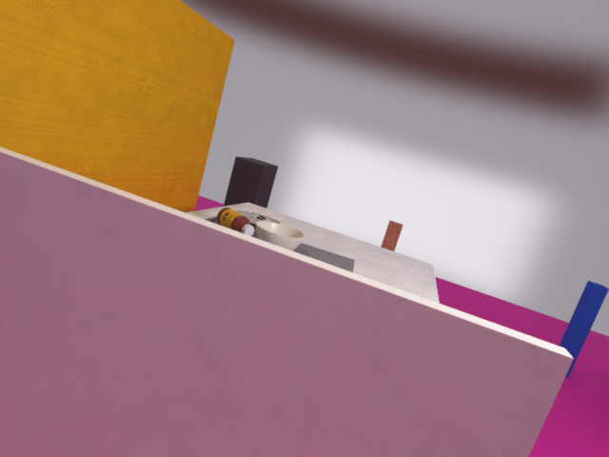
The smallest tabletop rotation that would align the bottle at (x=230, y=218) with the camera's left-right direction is 47°.
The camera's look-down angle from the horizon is 11°.
